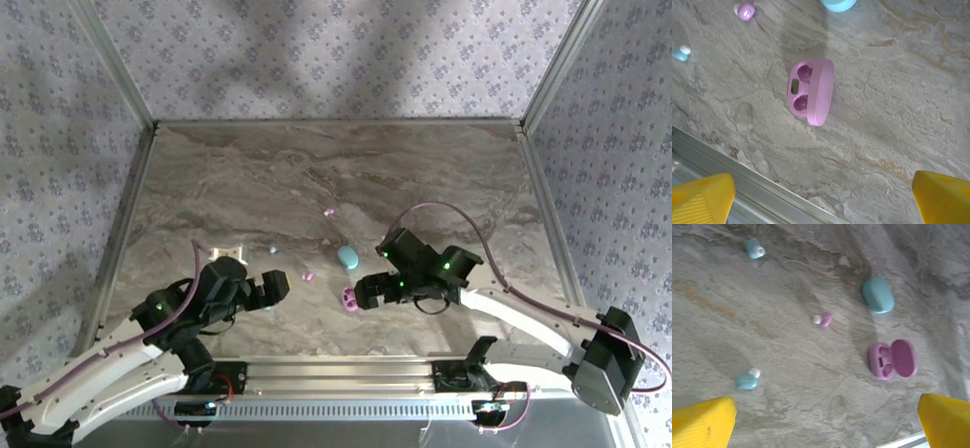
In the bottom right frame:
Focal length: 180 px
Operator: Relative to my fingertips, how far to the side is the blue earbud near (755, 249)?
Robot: 8.0 centimeters to the left
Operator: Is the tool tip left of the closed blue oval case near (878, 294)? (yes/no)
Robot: yes
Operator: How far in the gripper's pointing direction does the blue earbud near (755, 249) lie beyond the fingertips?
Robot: around 15.8 centimeters
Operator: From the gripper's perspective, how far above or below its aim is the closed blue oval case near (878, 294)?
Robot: 0.8 centimeters up
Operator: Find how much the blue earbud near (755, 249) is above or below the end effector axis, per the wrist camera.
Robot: 7.2 centimeters up
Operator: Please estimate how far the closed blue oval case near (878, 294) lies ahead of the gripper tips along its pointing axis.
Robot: around 21.5 centimeters
